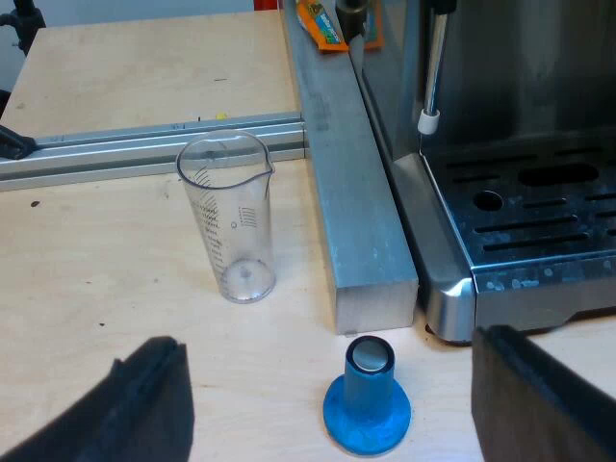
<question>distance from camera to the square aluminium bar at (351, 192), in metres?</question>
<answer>Roughly 0.401 m from the viewpoint.</answer>
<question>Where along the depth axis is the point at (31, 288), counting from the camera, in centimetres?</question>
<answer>That's 41.8 cm.</answer>
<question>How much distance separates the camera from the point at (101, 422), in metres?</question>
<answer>Around 0.084 m.</answer>
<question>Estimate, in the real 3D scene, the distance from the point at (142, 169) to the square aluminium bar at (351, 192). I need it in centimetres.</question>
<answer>I'd say 19.3 cm.</answer>
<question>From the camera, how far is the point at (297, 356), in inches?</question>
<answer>Depth: 14.7 in.</answer>
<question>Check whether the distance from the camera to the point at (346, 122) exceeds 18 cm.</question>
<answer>Yes.</answer>
